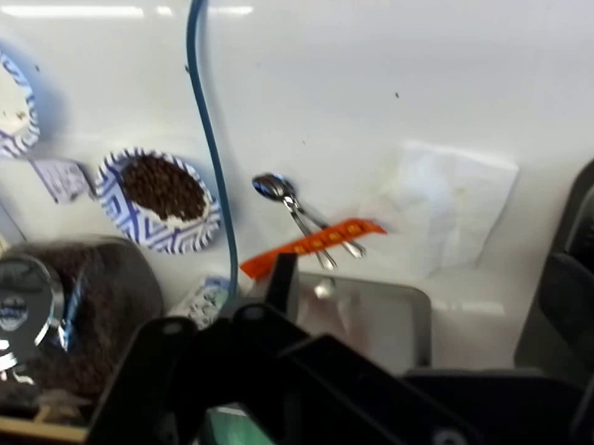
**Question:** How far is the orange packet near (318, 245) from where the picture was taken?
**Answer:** 22 inches

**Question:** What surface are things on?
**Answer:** A shiny white tabletop

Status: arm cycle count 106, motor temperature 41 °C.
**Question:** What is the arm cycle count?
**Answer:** 106 cycles

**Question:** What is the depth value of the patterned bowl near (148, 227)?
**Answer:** 24 inches

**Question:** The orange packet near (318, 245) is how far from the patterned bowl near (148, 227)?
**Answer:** 9 inches

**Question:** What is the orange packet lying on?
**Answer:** The orange packet is lying across the handles of the metal spoons.

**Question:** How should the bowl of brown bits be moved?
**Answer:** Keep it level to avoid spilling

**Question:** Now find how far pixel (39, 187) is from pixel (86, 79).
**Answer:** 8 inches

